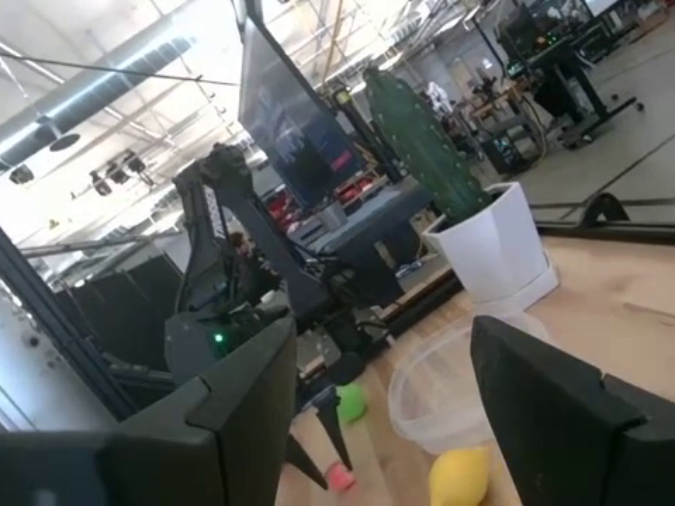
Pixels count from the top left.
Can you tell how far the surface at (229, 63) is from the camera? Reply in plain English.
=> Estimated at 4.7 meters.
If I drew a straight line from the surface at (207, 390) to the surface at (582, 51), how long would it be? Reply in plain English.
=> Around 5.9 meters, point to point.
Can you tell how far the surface at (346, 232) is from the camera? Reply in plain English.
=> It's roughly 1.2 meters from the lens.
In terms of distance to the camera, which is greater: the surface at (592, 173) or the surface at (207, 390)? Reply in plain English.
=> Looks like the surface at (592, 173).
Please tell me the depth of the surface at (582, 51) as seen from the camera. Reply in plain English.
=> About 4.9 meters from the camera.
How far into the scene is the surface at (674, 182), counting from the camera? Reply in plain English.
=> About 2.7 meters from the camera.
What is the distance between the camera and the surface at (31, 361)? Reply in plain English.
=> 3.8 meters from the camera.
I'm wondering how far the surface at (674, 182) is from the surface at (229, 63). Reply in plain English.
=> I get 4.0 meters.
